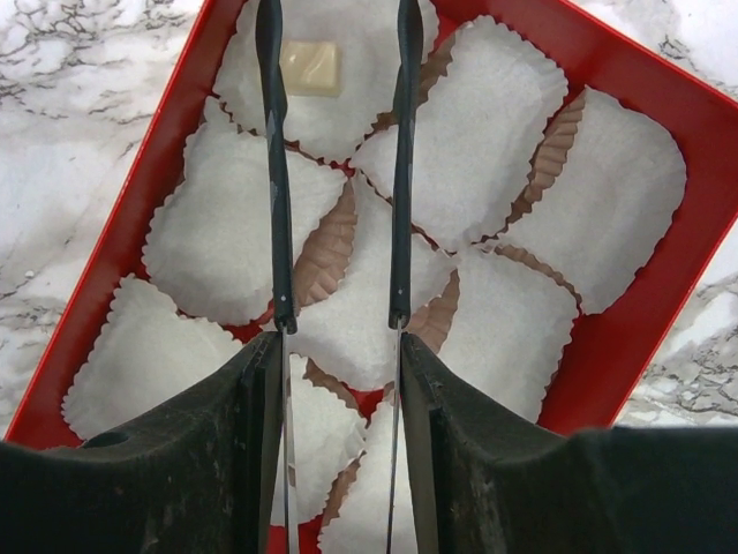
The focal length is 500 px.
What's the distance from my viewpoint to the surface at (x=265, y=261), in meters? Roughly 0.221 meters
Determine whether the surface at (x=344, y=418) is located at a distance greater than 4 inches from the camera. Yep
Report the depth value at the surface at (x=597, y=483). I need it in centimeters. Roughly 3.2 centimeters
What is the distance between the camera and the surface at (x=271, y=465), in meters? Roughly 0.123 meters
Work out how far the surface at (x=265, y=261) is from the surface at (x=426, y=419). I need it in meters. Roughly 0.148 meters
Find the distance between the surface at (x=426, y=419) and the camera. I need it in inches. Roughly 3.4 inches
